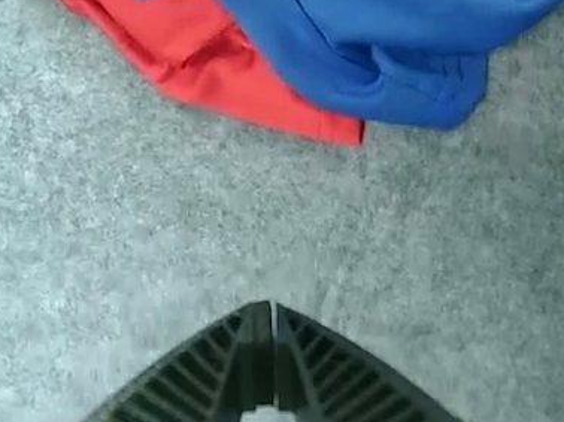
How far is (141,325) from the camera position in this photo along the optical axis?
280mm

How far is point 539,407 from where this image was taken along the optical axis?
25.9cm

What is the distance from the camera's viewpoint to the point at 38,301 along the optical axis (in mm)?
286

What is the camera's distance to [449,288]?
26.7cm

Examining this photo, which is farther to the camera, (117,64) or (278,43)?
(117,64)

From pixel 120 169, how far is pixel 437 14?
0.14m

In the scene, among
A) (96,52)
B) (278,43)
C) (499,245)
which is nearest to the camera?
(278,43)

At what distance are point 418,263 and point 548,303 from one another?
53 millimetres

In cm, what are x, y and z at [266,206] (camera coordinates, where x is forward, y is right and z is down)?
(27.9, -0.6, -0.2)

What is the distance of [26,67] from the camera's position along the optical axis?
297 millimetres

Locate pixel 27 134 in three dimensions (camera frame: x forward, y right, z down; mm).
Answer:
(294, -109, -33)

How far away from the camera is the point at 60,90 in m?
0.29

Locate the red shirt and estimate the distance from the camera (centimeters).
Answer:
[194, 51], 26.8 centimeters

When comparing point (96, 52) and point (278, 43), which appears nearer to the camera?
point (278, 43)

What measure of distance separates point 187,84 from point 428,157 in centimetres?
10.4

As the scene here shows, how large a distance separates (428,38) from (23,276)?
190 mm

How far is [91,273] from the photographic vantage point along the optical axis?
284 mm

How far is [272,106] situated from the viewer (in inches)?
10.70
